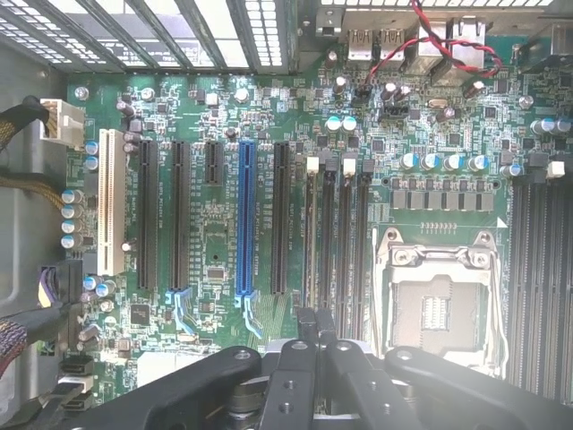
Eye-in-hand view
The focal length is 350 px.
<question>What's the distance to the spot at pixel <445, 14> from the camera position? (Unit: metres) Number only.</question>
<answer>0.175</answer>
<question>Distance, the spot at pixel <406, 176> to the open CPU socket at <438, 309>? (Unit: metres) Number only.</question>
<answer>0.082</answer>
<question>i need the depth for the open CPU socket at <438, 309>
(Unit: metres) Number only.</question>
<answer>0.211</answer>
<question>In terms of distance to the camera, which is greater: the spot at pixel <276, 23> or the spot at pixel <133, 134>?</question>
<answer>spot at pixel <133, 134></answer>
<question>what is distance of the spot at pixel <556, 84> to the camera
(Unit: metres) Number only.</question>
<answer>0.208</answer>
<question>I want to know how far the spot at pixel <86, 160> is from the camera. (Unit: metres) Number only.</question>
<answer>0.210</answer>
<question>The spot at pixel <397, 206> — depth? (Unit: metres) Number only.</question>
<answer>0.209</answer>
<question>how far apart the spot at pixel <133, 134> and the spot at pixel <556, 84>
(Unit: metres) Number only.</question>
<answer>0.253</answer>
